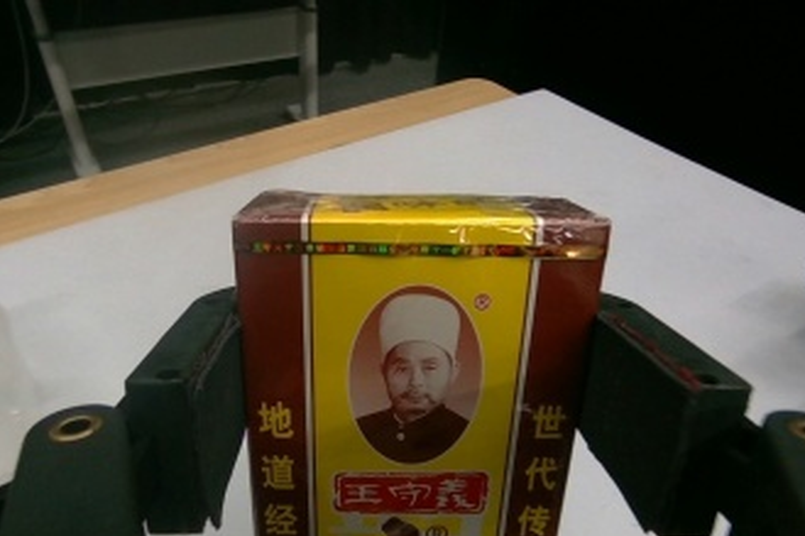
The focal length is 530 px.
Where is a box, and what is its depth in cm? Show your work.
Pixel: (419, 297)
Edge pixels: (247, 387), (577, 394)
Size in pixels = √((577 − 247)² + (394 − 387)²) = 330 px
True size ≈ 5.4 cm
Depth = focal length × true size / size in pixels = 530 × 5.4 / 330 = 8.7 cm
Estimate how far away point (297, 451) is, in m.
0.09
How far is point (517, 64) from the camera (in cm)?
119.7
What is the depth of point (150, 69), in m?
1.46
